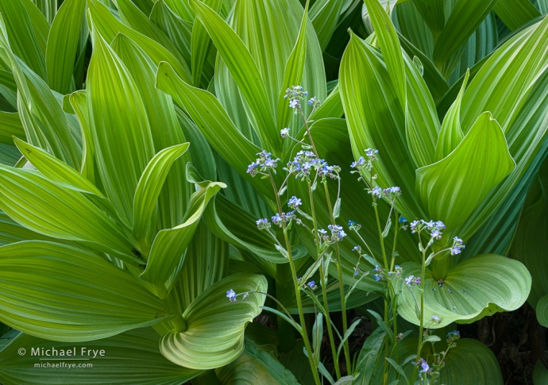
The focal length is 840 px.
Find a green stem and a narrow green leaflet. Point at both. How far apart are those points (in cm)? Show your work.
Green stem: at (324, 286), depth ≈ 93.2 cm
Narrow green leaflet: at (128, 123), depth ≈ 106.5 cm
Gap in the image plane ≈ 30.9 cm
Depth gap = 106.5 − 93.2 = 13.3 cm
Total distance = √(gap in the image plane² + depth gap²) = √(30.9² + 13.3²) = 33.6 cm
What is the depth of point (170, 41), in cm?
133.2
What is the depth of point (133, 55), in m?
1.099
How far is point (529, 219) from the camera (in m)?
1.161
